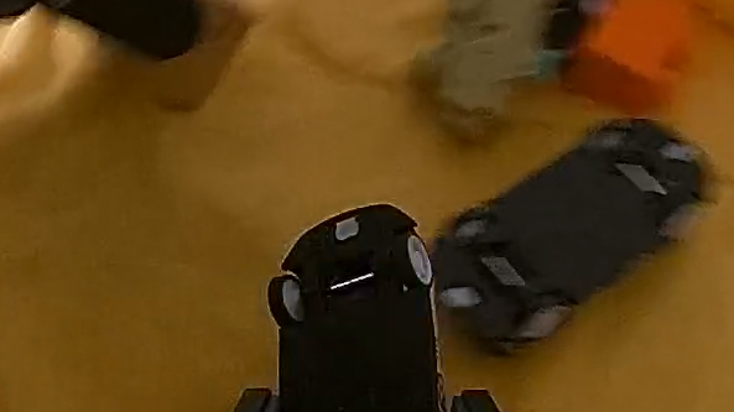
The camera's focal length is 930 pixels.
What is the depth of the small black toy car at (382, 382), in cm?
13.9
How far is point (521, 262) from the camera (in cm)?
18.6
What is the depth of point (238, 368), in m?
0.19
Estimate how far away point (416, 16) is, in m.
0.25
